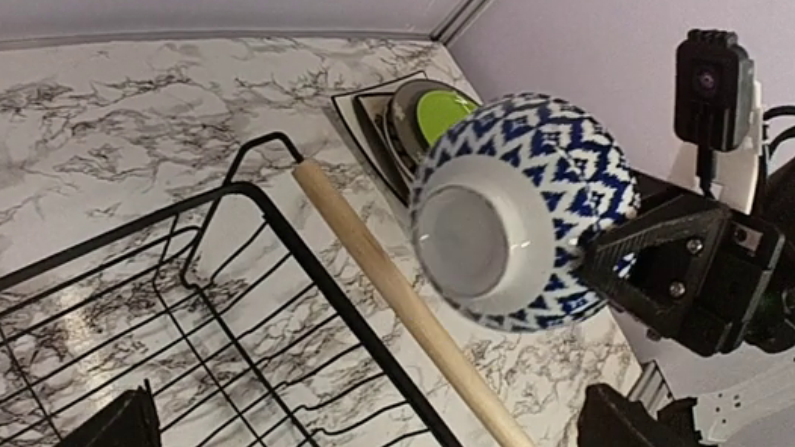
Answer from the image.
Q1. Suppose a half-photo thumbnail must include the part of the rack seen at <203, 299>. Which half, left or right, should it show?
[1] right [2] left
A1. [2]

Q2. Left or right: which direction should I push the rack seen at <203, 299> to close its gap with the photo's centre line?
[1] left [2] right
A2. [2]

